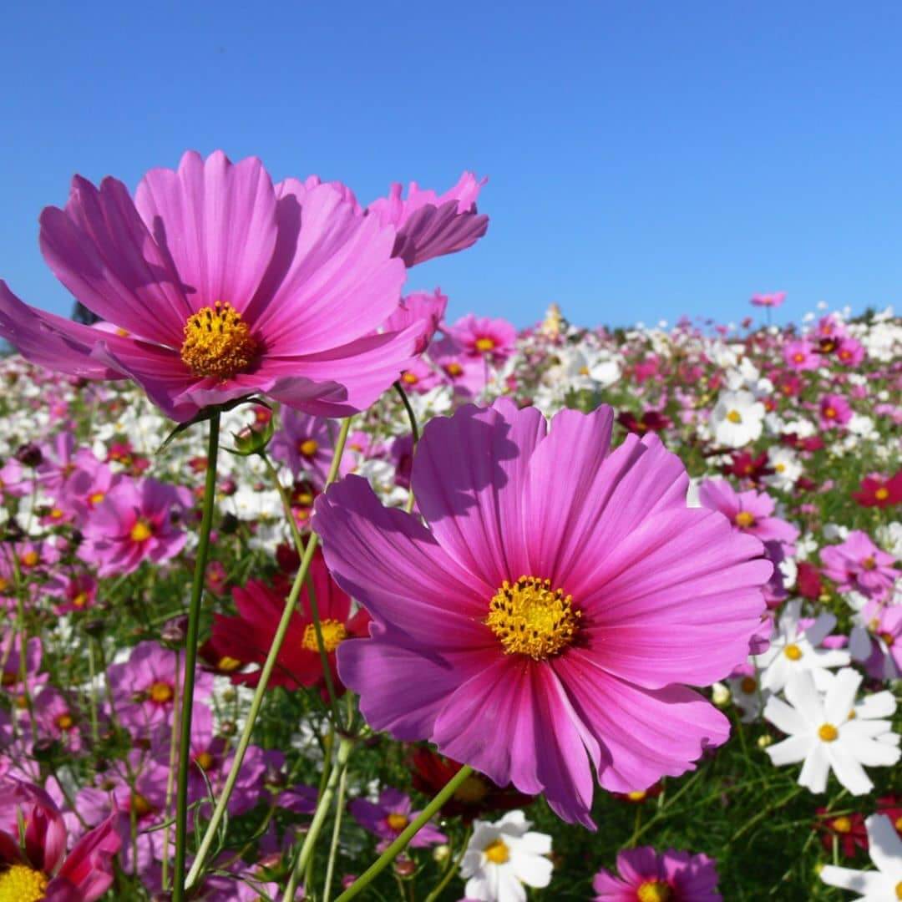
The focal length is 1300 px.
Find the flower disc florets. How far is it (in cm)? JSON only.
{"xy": [532, 618], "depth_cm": 23.0}
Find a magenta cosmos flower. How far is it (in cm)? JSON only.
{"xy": [544, 601], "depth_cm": 23.2}
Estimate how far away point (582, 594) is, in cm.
23.9
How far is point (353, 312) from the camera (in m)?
0.233
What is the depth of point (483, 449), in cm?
23.1
